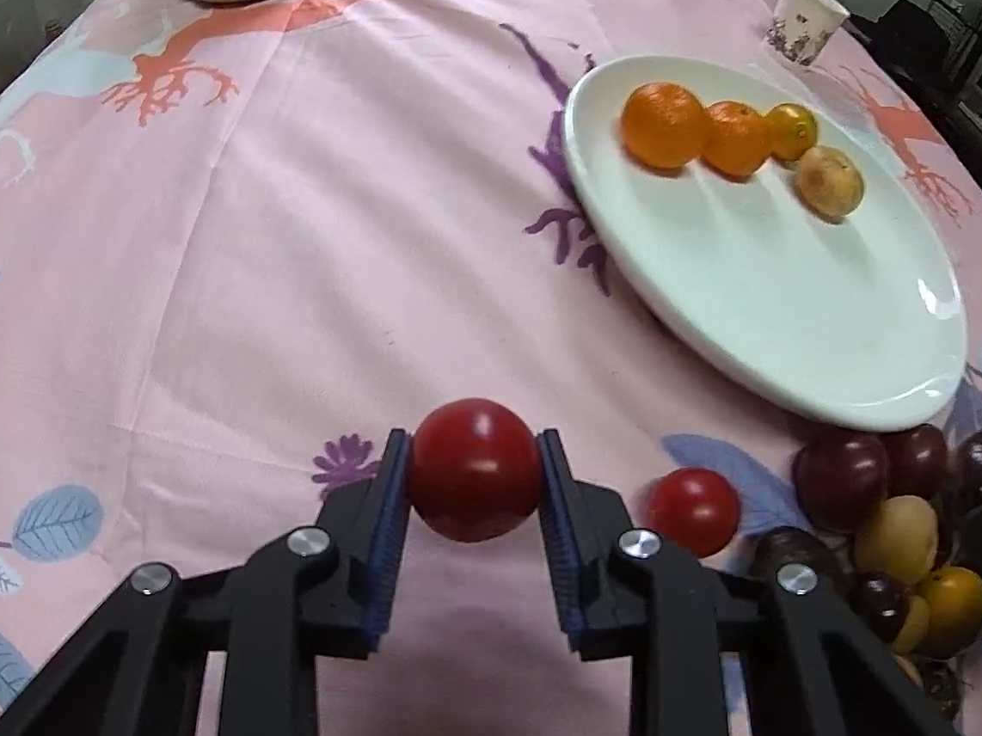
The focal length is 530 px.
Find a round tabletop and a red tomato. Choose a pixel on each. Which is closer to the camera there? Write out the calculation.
Round tabletop: at (317, 211), depth: about 22.3 cm
Red tomato: at (474, 481), depth: about 10.3 cm
Depths: 10.3 < 22.3
Answer: red tomato
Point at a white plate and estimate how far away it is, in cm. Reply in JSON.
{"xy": [816, 314], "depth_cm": 22.1}
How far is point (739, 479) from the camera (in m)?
0.176
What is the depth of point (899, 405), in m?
0.174
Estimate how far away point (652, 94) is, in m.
0.239
